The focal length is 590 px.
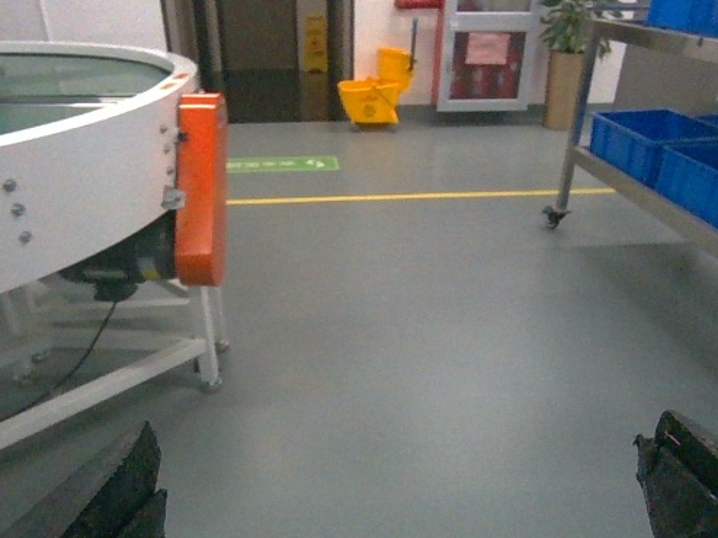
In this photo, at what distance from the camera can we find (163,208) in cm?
119.6

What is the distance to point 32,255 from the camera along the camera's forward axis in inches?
37.82

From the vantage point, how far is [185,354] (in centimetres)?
171.1

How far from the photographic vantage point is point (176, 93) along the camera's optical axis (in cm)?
119.9

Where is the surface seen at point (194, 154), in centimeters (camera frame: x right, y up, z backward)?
(-34.7, 23.9, -125.1)

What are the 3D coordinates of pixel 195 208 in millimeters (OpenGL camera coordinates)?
(-353, 130, -1279)

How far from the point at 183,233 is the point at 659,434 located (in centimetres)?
127.2

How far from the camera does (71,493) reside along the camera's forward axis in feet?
0.25

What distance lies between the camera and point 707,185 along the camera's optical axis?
1.76 metres

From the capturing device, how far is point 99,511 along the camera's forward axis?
0.08 m

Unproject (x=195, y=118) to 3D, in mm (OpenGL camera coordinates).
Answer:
(-340, 312, -1243)

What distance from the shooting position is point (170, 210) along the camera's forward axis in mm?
1258

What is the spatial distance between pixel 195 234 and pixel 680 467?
4.166 feet

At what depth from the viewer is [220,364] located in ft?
6.29

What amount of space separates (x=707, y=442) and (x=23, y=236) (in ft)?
3.42
